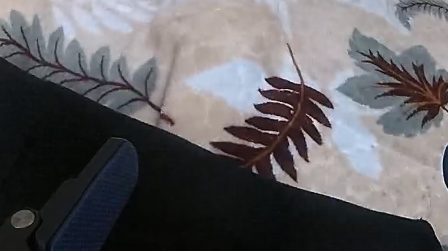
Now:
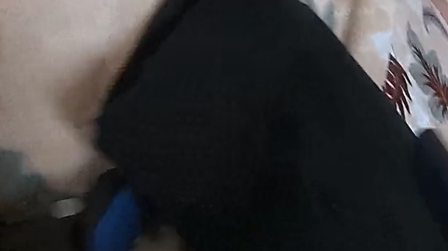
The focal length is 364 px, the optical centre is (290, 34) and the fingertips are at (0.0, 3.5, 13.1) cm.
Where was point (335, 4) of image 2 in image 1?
[158, 59]
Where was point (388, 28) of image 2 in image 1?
[222, 61]
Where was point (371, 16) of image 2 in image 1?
[188, 58]
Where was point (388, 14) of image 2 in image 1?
[220, 47]
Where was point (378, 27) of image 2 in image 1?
[199, 67]
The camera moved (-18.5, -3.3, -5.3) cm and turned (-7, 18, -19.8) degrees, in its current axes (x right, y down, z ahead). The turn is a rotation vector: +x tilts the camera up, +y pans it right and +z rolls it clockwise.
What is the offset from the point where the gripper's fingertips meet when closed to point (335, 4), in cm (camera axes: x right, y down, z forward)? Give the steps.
In image 1: (158, 59)
Lens distortion: small
Without the rotation = (158, 59) rotated by (7, -18, 19.8) degrees = (15, -62)
Shift in x = 15 − 335 = -320 px
Pixels from centre = 15 − 290 = -275 px
Depth = (focal length × move right − pixels from centre × move ahead) ÷ shift = (364 × (-18.5) − (-275) × (-5.3)) ÷ (-320) = (-6734 − 1457.5) ÷ (-320) = -8191.5 ÷ (-320) = 25.6 cm
Right of the camera = (x − centre x) × depth ÷ focal length = (335 − 290) × 25.6 ÷ 364 = 3.2 cm
Down from the camera = (y − centre y) × depth ÷ focal length = (4 − 34) × 25.6 ÷ 364 = -2.1 cm
Offset = (right, down, depth) − fingertips = (3.2, -2.1, 25.6) − (0.0, 3.5, 13.1) = (3.2, -5.6, 12.5) cm
Between the fingers? no
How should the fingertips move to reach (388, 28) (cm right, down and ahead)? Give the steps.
In image 1: (222, 61)
Lens distortion: small
Without the rotation = (222, 61) rotated by (7, -18, 19.8) degrees = (96, -32)
Shift in x = 96 − 388 = -292 px
Pixels from centre = 96 − 290 = -194 px
Depth = (focal length × move right − pixels from centre × move ahead) ÷ shift = (364 × (-18.5) − (-194) × (-5.3)) ÷ (-292) = (-6734 − 1028.2) ÷ (-292) = -7762.2 ÷ (-292) = 26.6 cm
Right of the camera ≈ 7.4 cm
Down from the camera ≈ -0.4 cm
Offset = (right, down, depth) − fingertips = (7.4, -0.4, 26.6) − (0.0, 3.5, 13.1) = (7.4, -3.9, 13.5) cm
Between the fingers? no
